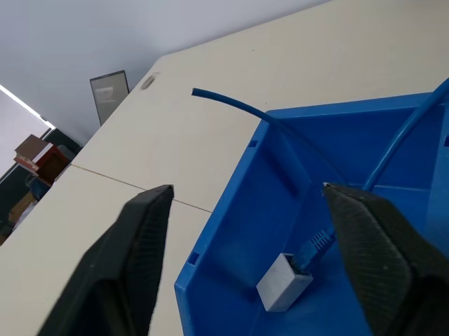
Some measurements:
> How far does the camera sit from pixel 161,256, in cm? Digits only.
8
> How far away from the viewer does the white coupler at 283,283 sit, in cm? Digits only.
19
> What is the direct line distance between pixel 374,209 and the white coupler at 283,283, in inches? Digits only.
5
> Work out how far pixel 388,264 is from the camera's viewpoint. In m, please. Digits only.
0.06
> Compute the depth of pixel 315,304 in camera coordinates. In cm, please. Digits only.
19
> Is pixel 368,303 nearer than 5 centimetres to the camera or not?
No
